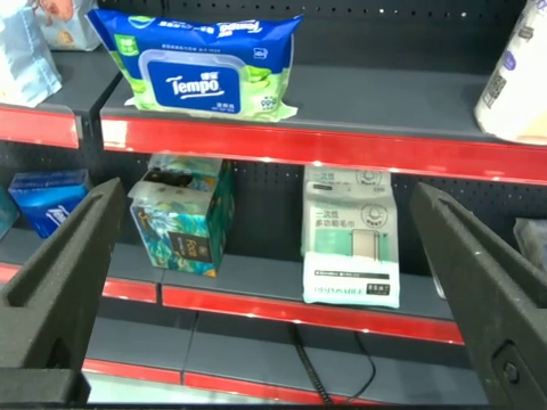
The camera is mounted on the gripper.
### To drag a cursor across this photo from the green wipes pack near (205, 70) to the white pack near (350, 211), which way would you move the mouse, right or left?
right

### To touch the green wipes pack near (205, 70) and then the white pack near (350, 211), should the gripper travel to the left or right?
right

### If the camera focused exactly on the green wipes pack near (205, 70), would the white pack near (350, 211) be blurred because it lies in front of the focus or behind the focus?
behind the focus

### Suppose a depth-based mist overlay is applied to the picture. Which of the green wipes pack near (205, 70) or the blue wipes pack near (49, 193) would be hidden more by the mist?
the blue wipes pack

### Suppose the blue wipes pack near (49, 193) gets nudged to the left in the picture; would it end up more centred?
no

